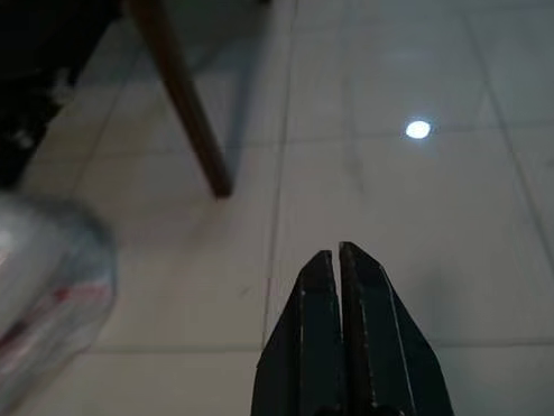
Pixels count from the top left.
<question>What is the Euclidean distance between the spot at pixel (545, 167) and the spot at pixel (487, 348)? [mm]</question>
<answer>about 442 mm</answer>
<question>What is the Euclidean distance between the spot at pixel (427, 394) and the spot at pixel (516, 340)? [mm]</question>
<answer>about 852 mm</answer>
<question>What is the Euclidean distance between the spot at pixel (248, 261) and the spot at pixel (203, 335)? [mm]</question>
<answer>about 175 mm</answer>
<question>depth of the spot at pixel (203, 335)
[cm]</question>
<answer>about 90.2 cm</answer>
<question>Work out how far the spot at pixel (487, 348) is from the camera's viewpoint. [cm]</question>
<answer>about 79.6 cm</answer>
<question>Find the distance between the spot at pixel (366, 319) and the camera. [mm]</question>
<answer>about 79 mm</answer>
